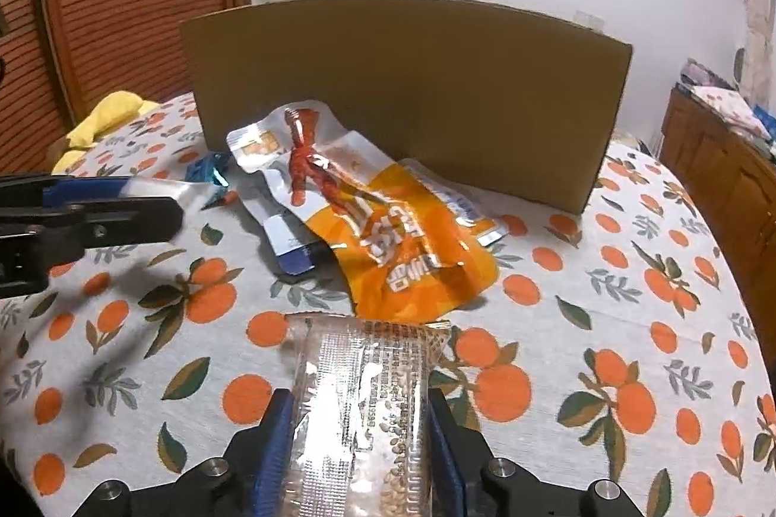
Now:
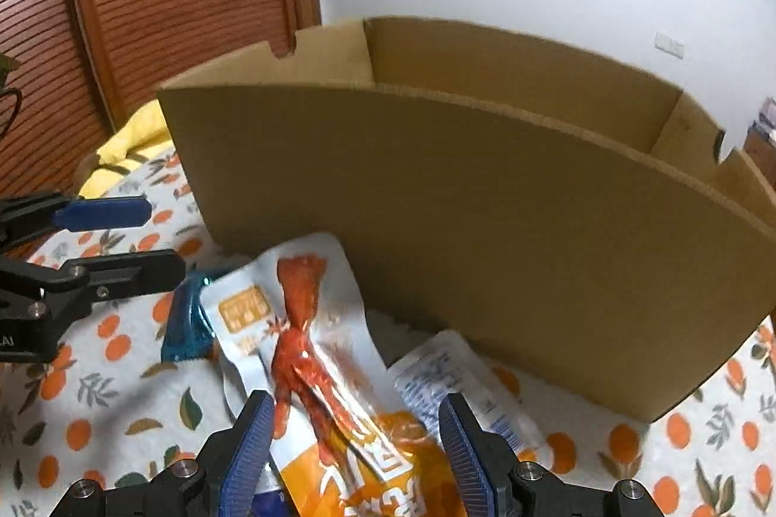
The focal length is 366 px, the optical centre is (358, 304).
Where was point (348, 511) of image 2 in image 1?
[363, 243]
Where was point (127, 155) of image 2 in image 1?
[94, 139]
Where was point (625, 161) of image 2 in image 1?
[494, 11]
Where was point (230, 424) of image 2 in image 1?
[249, 233]
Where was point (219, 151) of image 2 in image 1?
[233, 58]
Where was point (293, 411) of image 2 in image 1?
[308, 192]
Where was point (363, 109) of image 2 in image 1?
[346, 8]
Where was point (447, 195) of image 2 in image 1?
[398, 51]
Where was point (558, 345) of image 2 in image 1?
[489, 150]
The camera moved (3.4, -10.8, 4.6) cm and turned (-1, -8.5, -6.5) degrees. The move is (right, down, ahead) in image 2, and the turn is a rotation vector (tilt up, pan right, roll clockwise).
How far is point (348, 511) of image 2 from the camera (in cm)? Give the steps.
Same point in image 1: (363, 243)
Lens distortion: too large to triangulate
Estimated depth ≈ 12.0 cm
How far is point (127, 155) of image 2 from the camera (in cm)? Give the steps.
Same point in image 1: (94, 139)
Lens distortion: too large to triangulate
Estimated depth ≈ 54.0 cm
